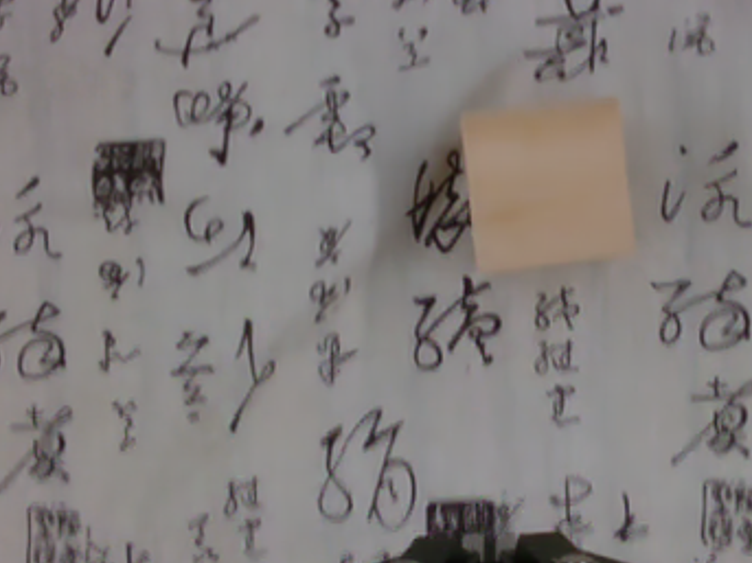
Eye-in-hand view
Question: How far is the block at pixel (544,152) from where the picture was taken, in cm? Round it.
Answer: About 37 centimeters

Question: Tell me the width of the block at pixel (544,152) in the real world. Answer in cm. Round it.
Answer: About 6 centimeters

